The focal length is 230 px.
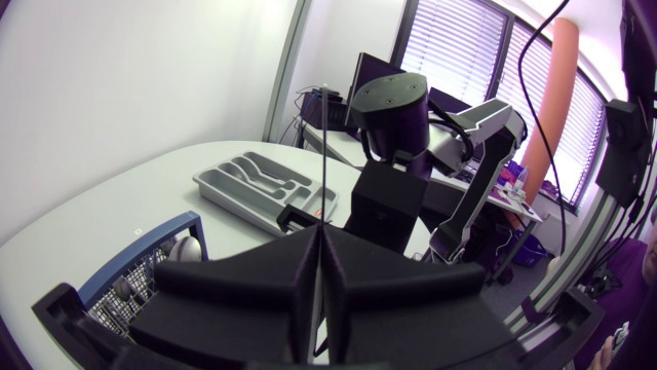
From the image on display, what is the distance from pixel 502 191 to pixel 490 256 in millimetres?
530

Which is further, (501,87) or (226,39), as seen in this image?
(501,87)

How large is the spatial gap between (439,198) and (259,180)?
2.212 m

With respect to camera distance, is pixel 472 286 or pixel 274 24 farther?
pixel 274 24

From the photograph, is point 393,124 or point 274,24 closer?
point 393,124

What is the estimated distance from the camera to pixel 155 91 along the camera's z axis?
0.599m

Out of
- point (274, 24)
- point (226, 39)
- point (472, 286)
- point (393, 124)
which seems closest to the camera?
point (472, 286)

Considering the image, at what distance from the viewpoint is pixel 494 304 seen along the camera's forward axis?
1.279 meters

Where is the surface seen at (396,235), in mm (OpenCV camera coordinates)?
(55, 48, 152)

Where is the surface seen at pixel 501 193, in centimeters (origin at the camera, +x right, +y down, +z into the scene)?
(141.5, 20.2, 138.9)

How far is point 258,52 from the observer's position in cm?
108.5

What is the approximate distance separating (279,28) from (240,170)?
94.6 centimetres

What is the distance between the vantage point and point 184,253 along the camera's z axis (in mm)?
199

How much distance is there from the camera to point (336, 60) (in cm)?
204.7

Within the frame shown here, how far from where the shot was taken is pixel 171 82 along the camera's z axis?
0.653m

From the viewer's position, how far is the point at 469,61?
1.875 meters

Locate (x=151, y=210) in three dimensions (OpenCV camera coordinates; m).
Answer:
(-0.421, 0.107, 0.469)

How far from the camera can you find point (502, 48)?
168.3cm

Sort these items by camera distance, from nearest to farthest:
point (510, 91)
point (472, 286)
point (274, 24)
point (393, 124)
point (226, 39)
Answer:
point (472, 286), point (393, 124), point (226, 39), point (274, 24), point (510, 91)

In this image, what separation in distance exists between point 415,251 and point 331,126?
1079 millimetres

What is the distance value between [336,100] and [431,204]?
5.422 feet

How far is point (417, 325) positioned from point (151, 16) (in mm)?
809

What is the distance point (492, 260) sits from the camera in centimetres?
138.0
